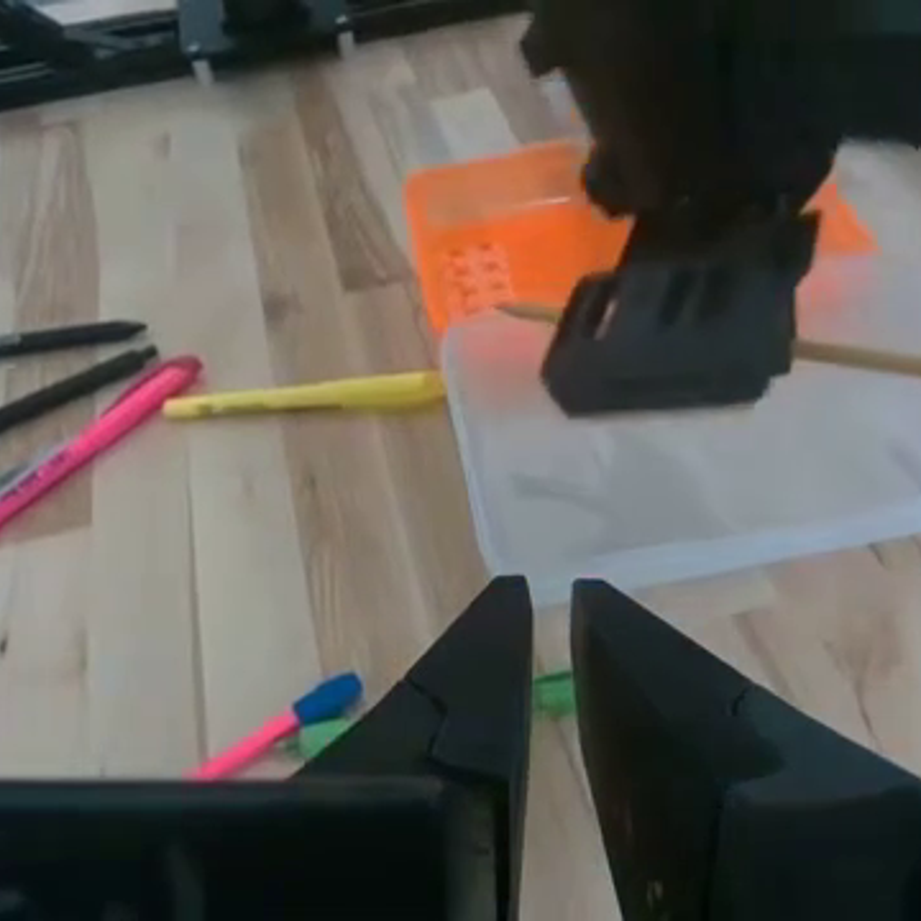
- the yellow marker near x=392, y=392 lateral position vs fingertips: 5 cm left
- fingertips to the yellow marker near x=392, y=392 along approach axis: 28 cm
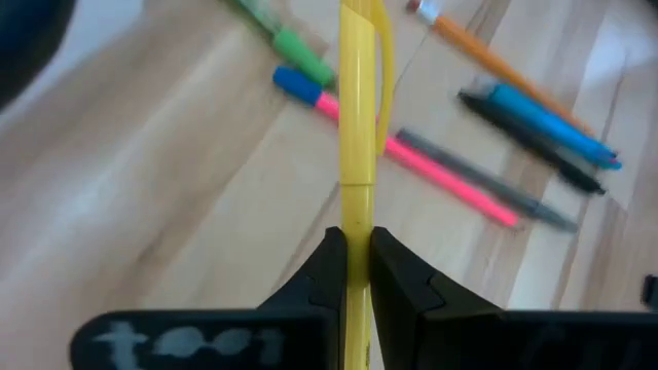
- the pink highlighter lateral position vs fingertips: 3 cm left
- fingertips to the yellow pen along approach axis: 1 cm
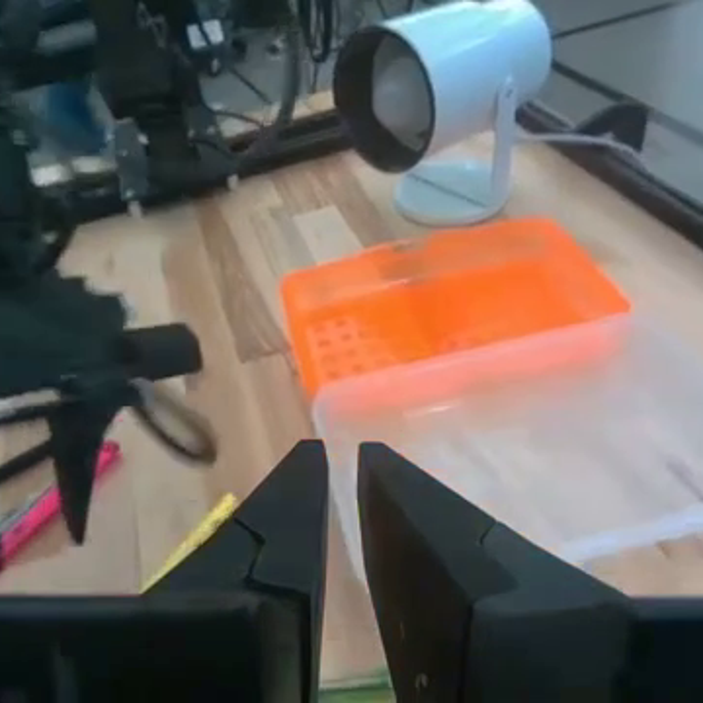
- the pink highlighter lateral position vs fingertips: 17 cm left
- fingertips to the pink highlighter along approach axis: 23 cm
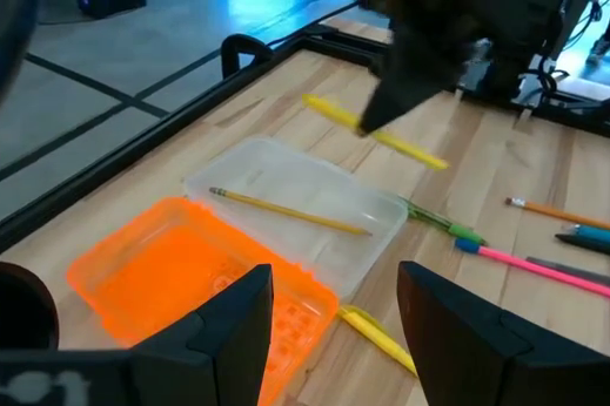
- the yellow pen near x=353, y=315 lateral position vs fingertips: 3 cm right
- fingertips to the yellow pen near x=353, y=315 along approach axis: 19 cm
